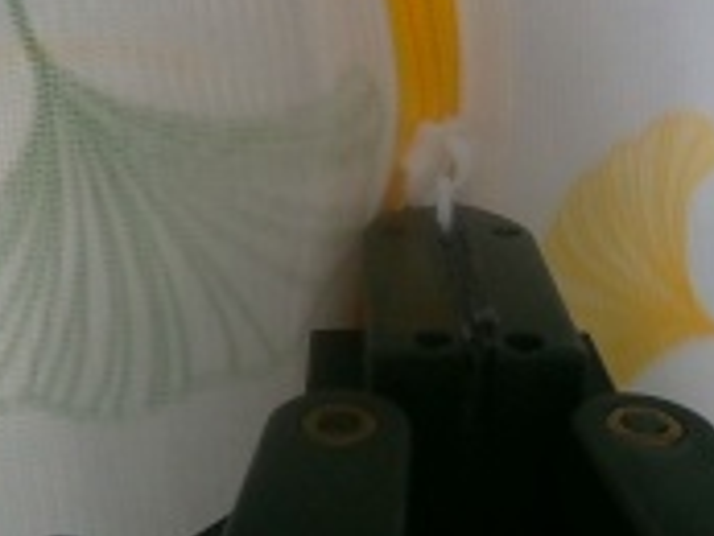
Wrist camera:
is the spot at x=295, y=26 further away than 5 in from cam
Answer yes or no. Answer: no
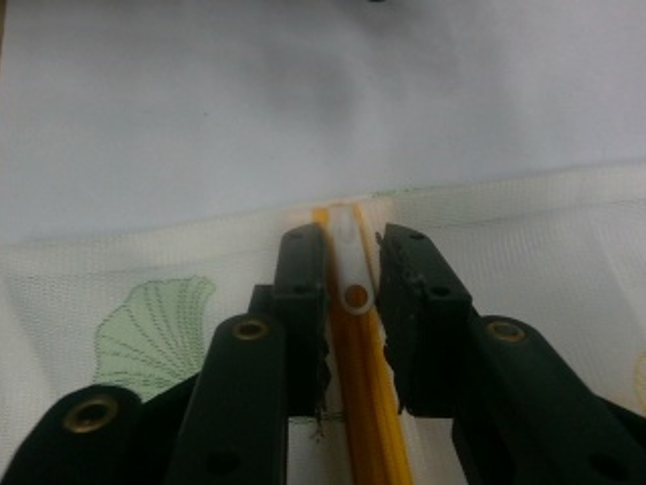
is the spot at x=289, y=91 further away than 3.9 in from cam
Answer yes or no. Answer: yes
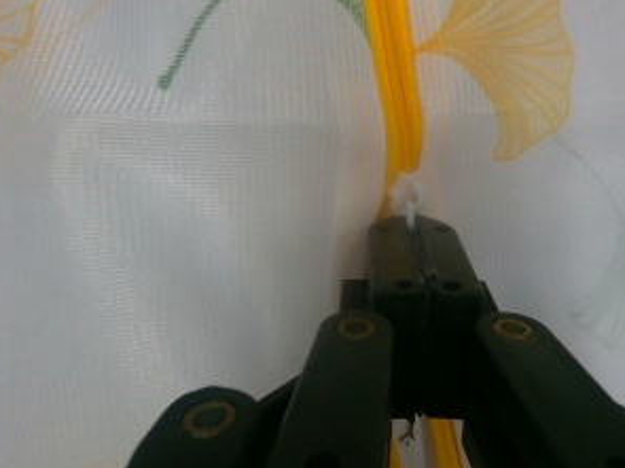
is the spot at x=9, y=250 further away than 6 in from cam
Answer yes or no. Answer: no
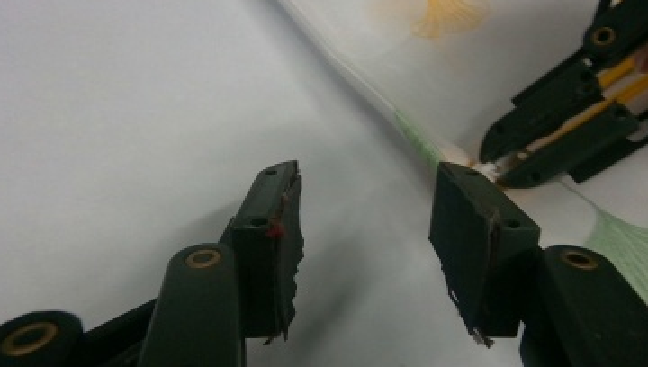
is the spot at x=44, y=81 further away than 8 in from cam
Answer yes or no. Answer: no
